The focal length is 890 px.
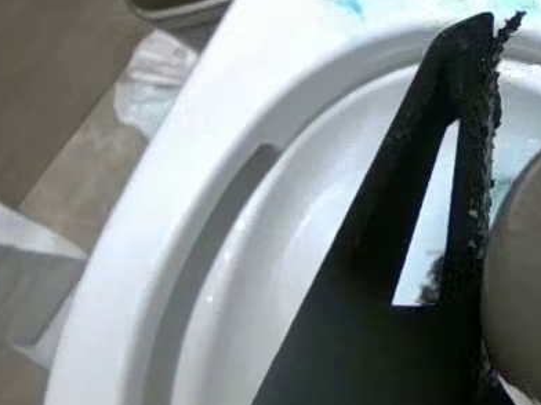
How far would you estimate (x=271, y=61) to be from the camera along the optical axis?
528 millimetres

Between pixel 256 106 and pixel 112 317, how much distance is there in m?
0.139

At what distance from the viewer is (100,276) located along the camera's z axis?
54.6 cm

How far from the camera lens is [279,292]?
62.9 centimetres

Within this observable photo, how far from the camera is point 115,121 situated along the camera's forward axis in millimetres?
1036

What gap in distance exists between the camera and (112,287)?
21.38 inches

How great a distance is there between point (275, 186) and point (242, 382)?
12.6 cm

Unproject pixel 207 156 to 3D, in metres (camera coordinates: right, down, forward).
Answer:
(-0.033, -0.027, 0.535)

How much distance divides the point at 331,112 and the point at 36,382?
0.582 metres

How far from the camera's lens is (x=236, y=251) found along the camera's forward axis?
1.951 feet

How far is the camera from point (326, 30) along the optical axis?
51.8cm

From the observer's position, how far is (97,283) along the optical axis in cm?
54.6

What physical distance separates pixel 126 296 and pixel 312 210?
0.143m

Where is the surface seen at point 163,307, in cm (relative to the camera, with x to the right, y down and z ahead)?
(-5.6, 5.8, 55.3)

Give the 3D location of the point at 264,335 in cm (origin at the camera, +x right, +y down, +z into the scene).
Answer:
(0.0, 8.6, 62.1)

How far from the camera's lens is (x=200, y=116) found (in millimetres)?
539
